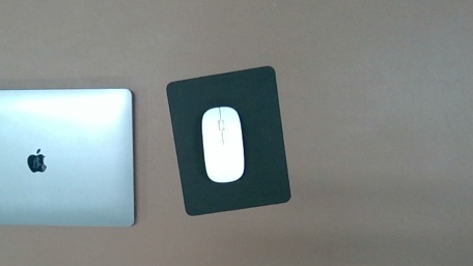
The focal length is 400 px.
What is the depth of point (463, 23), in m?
0.575
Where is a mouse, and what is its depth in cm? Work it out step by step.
Location: (222, 124)
Edges: (218, 106), (227, 182)
Size in the image = √((227 - 218)² + (182 - 106)²) = 77 px
True size ≈ 11.5 cm
Distance = focal length × true size / size in the image = 400 × 11.5 / 77 = 59.7 cm
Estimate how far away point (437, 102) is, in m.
0.592
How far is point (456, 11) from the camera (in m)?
0.574
